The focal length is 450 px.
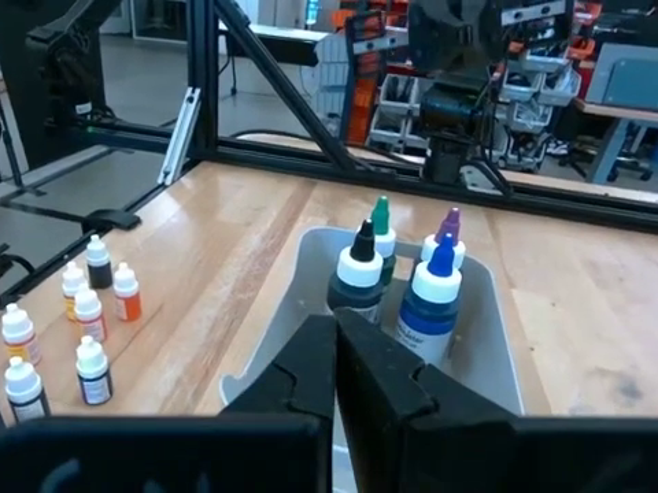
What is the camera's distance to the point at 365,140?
2521 mm

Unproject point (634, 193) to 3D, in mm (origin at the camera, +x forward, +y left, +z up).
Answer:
(762, -493, 86)

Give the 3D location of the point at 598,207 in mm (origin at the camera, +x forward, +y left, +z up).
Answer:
(643, -369, 54)

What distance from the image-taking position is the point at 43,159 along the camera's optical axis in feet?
8.138

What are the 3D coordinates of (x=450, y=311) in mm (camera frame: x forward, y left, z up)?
(276, -73, -40)

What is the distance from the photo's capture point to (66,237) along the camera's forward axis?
1916mm

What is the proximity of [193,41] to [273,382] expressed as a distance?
634 millimetres

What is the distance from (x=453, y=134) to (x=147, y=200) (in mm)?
410

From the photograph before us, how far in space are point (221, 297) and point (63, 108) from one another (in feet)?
1.671

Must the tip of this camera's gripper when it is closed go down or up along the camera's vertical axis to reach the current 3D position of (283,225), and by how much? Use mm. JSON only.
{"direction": "up", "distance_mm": 44}

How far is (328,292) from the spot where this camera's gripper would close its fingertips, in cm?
18.3

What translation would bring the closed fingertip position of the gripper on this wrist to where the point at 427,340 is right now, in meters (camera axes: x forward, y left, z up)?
(0.173, -0.059, -0.039)

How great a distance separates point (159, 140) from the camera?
2.256 ft

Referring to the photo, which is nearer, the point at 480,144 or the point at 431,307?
the point at 431,307

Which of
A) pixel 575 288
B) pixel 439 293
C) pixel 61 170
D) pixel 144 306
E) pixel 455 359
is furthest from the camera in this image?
pixel 61 170

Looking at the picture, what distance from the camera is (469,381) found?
11.50 inches

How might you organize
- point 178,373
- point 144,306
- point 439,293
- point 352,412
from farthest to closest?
1. point 144,306
2. point 178,373
3. point 439,293
4. point 352,412

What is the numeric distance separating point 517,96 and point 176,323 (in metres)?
2.023

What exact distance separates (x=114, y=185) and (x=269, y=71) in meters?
2.197

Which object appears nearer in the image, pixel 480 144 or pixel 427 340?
pixel 427 340

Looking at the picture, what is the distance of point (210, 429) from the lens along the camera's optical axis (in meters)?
0.034

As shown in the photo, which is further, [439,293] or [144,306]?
[144,306]

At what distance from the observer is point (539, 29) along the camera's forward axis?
0.385 metres

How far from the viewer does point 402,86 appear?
7.008ft

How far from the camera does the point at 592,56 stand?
1.947m

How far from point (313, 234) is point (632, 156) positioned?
4215 millimetres

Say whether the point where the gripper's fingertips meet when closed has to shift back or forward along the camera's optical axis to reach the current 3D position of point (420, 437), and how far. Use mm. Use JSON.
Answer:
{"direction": "back", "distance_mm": 54}
